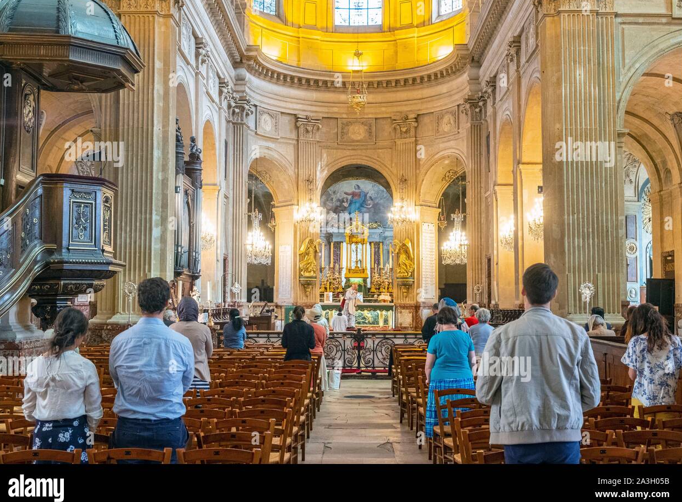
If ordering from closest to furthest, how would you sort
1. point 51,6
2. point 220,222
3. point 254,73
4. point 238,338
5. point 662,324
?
point 662,324, point 51,6, point 238,338, point 220,222, point 254,73

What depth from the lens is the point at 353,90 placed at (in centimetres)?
3197

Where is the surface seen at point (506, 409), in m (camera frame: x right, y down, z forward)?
(0.90, 0.86, 3.92)

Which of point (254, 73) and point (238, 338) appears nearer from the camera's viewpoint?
point (238, 338)

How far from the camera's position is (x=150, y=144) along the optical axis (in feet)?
52.9

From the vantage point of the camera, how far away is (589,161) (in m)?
16.0

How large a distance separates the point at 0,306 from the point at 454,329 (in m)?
5.44

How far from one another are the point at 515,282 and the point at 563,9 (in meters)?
8.14

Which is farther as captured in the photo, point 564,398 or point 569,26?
point 569,26

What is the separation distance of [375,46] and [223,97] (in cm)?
992

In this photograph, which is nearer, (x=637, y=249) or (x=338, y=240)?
(x=637, y=249)

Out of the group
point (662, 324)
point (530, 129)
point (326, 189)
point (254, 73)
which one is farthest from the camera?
point (326, 189)

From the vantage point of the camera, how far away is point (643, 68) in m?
16.3

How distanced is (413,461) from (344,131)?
25.7 metres

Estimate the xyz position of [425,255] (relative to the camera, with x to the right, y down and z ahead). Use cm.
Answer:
(375, 22, 3176)

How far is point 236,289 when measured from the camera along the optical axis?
26647mm

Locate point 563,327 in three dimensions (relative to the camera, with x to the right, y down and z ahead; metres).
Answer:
(1.20, 0.41, 3.88)

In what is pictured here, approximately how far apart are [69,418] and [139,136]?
1257cm

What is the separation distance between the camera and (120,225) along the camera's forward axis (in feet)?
52.4

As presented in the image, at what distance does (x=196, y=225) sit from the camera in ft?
64.9

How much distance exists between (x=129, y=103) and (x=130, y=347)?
42.1ft

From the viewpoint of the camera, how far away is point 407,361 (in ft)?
39.2

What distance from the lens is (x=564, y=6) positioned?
16349 mm
